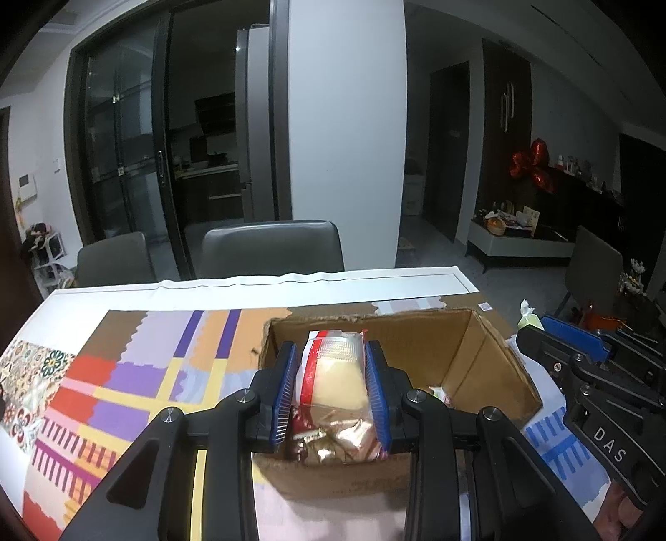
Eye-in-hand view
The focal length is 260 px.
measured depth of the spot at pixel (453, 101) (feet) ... 7.3
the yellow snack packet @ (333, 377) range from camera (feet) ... 0.4
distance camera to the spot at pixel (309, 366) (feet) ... 0.4
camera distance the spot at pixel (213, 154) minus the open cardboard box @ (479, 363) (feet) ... 9.2
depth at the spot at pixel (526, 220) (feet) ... 6.5
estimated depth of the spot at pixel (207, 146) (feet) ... 9.8
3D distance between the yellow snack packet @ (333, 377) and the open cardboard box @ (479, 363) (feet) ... 0.7
